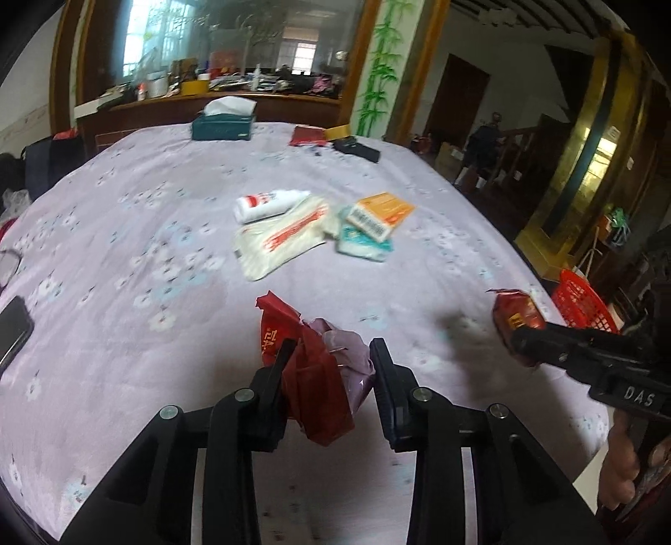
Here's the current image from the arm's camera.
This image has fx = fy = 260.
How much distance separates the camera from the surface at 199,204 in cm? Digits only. 28.3
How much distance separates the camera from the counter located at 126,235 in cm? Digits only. 21.8
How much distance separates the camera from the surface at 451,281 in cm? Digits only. 27.0
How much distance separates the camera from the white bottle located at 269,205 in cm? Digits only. 27.1
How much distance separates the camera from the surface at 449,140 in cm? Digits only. 390.0
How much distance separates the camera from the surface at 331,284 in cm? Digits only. 23.1
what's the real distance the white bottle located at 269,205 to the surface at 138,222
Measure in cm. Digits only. 16.5
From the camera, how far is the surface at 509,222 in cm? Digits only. 209.2
